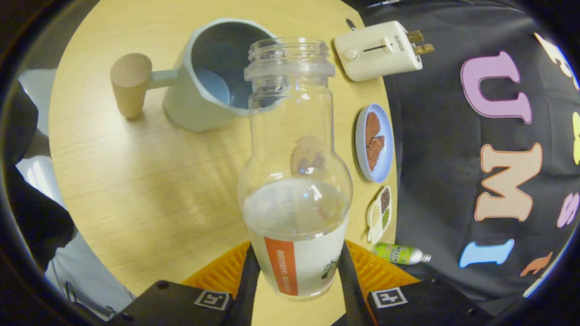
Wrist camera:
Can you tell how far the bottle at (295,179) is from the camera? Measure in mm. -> 86 mm
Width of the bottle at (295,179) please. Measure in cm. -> 5.0 cm
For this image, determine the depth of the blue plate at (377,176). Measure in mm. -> 456 mm
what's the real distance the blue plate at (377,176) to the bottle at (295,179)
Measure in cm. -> 41.4 cm
